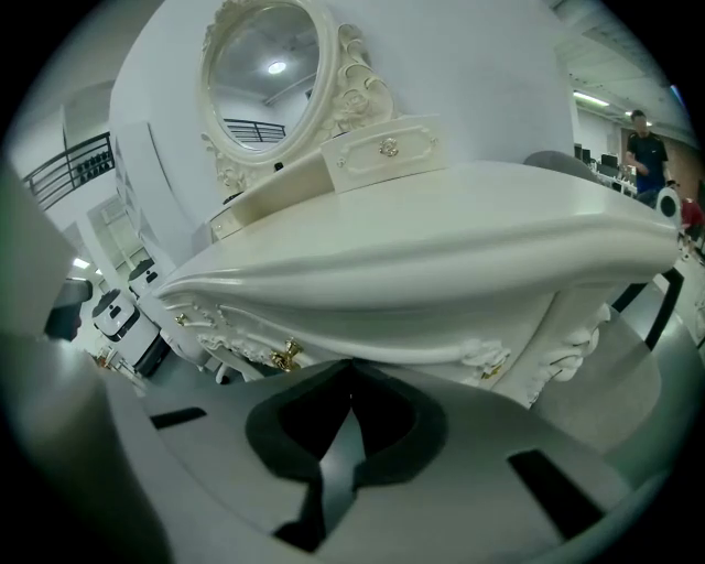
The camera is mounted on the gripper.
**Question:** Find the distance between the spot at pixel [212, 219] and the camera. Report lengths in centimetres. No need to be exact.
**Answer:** 46

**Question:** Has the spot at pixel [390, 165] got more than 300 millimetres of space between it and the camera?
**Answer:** No

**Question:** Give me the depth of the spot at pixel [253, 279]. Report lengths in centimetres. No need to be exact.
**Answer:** 7

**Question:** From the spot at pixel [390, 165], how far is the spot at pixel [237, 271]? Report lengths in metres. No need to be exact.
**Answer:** 0.21

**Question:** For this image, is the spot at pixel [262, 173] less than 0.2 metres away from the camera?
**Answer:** No

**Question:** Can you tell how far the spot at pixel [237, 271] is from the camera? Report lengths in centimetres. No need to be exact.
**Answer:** 8

